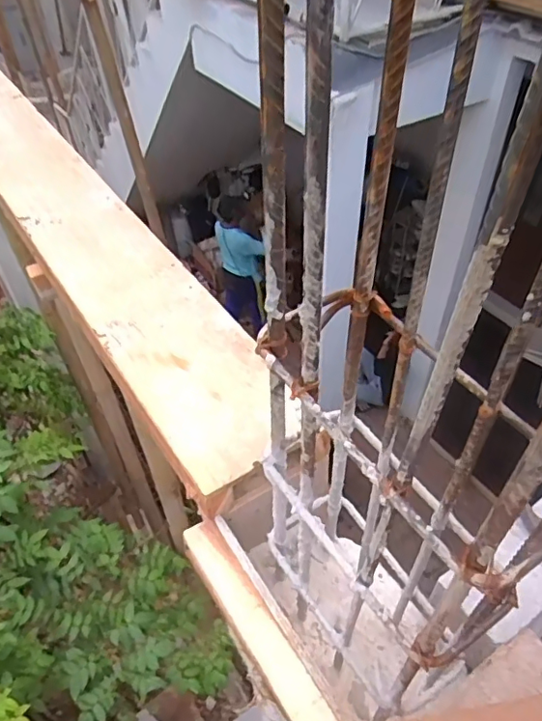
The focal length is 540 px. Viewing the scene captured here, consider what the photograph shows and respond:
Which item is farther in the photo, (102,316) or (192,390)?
(102,316)

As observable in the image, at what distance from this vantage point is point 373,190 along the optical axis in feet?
1.161

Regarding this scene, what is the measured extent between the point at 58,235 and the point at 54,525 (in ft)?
3.933

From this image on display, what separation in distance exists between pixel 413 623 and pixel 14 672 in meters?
1.269

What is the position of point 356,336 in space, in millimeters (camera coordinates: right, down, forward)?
(74, -19, 458)

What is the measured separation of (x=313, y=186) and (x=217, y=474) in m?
0.419

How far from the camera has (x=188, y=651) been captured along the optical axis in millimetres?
1738

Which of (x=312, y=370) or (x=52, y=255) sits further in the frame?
(x=52, y=255)

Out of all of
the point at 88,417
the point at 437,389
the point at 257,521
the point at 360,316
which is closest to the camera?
the point at 437,389

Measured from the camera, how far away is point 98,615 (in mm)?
1664

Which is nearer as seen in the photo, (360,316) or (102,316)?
(360,316)

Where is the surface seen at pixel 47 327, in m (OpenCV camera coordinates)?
(-0.932, -0.129, 2.391)

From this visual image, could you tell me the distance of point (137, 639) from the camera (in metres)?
1.662

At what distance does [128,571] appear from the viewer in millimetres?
1758

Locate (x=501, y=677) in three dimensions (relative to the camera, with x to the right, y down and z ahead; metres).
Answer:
(0.210, 0.288, 0.454)

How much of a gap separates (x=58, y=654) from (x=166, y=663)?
1.058 ft

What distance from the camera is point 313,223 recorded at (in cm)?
28.7

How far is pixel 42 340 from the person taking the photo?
99.04 inches

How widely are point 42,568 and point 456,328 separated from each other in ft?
6.094

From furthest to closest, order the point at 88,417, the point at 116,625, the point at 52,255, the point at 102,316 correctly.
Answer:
the point at 88,417 → the point at 116,625 → the point at 52,255 → the point at 102,316

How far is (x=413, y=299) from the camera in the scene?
0.379 metres

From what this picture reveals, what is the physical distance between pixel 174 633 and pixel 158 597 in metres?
0.125

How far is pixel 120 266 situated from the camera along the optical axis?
89.3cm
